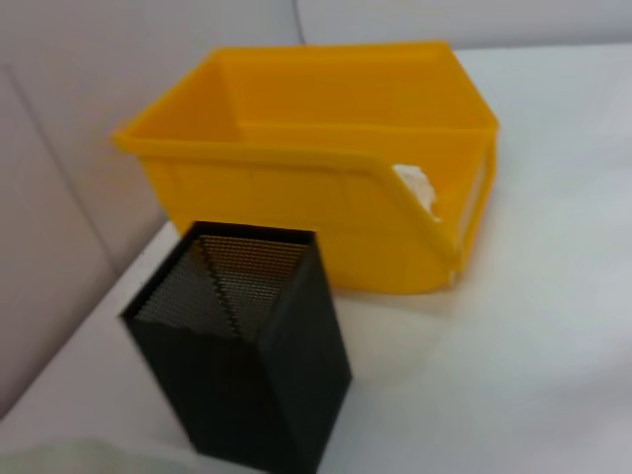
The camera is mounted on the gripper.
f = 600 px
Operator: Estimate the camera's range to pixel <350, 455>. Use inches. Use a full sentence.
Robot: From the viewpoint of this photo, pixel <350, 455> is 12.5 in away.
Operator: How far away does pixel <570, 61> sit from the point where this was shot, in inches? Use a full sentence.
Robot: The depth of pixel <570, 61> is 23.9 in.
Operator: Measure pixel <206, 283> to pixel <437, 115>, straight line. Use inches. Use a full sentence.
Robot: The actual distance between pixel <206, 283> and pixel <437, 115> is close to 8.7 in.
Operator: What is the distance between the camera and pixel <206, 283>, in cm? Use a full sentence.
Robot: The estimated depth of pixel <206, 283> from the camera is 30.6 cm.
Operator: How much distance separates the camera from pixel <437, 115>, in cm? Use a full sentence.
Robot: The distance between the lens and pixel <437, 115> is 43.3 cm.
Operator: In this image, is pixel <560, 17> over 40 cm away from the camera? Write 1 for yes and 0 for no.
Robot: 1
